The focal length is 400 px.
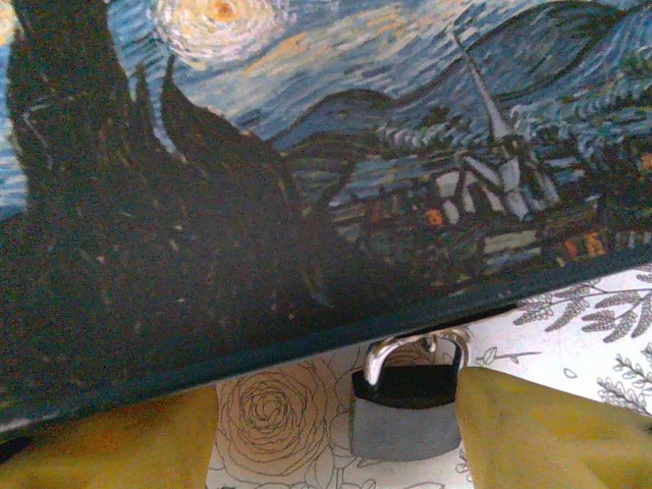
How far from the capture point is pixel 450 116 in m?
0.064

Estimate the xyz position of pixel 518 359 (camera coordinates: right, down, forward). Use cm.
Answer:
(6.0, 3.6, 12.6)

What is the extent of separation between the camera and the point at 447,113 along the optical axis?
2.52 inches

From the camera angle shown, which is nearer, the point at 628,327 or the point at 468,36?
the point at 468,36

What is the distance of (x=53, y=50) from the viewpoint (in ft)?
0.221

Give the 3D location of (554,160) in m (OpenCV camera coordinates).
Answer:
(0.035, -0.013, 0.062)

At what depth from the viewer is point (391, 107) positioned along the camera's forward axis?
0.064 meters

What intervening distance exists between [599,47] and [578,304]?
3.55 inches

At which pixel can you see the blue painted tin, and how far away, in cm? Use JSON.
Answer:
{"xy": [307, 153], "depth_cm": 6.2}

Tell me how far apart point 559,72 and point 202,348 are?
0.072m

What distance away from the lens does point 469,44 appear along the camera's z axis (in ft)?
0.222

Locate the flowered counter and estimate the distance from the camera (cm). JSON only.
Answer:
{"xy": [571, 317], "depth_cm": 12.9}

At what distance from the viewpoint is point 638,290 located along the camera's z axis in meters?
0.132

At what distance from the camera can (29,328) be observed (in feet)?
0.181

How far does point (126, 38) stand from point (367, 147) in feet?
0.152

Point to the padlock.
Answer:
(408,413)

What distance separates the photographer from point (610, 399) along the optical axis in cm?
12.3

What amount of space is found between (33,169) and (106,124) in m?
0.013

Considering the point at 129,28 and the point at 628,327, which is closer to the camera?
the point at 129,28
